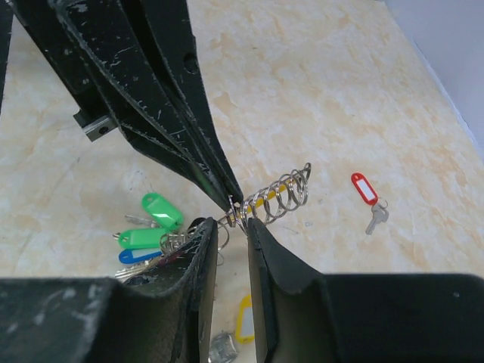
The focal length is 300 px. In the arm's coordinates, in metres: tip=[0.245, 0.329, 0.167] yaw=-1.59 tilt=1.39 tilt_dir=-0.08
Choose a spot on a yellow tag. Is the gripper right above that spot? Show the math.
Yellow tag: pixel (244, 330)
Where the gripper would land: (183, 282)
Offset right in the image ≈ 0.061 m
Offset up in the image ≈ -0.041 m
Image right, in the arm's axes = (cos(yaw), sin(yaw)) = (cos(-1.59), sin(-1.59)) = (-0.019, -1.000)
Image up, in the arm's axes = (-sin(yaw), cos(yaw)) = (1.000, -0.019)
Move = offset right * image right + offset up * image up = 0.061 * (-0.019, -1.000) + (-0.041) * (1.000, -0.019) = (-0.042, -0.060) m
Goal = tip + move = (0.245, 0.329) + (-0.042, -0.060) = (0.203, 0.269) m
Distance to move = sqrt((-0.042)^2 + (-0.060)^2) = 0.073 m
Lined up (within 0.02 m)? 0.073 >= 0.02, so no
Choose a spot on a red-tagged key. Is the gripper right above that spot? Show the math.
Red-tagged key: pixel (361, 184)
Where the gripper would land: (183, 282)
Offset right in the image ≈ 0.224 m
Offset up in the image ≈ 0.137 m
Image right, in the arm's axes = (cos(yaw), sin(yaw)) = (cos(-1.59), sin(-1.59)) = (-0.019, -1.000)
Image up, in the arm's axes = (-sin(yaw), cos(yaw)) = (1.000, -0.019)
Move = offset right * image right + offset up * image up = 0.224 * (-0.019, -1.000) + 0.137 * (1.000, -0.019) = (0.133, -0.227) m
Goal = tip + move = (0.245, 0.329) + (0.133, -0.227) = (0.378, 0.102) m
Distance to move = sqrt(0.133^2 + (-0.227)^2) = 0.263 m
Lined up (within 0.02 m)? 0.263 >= 0.02, so no
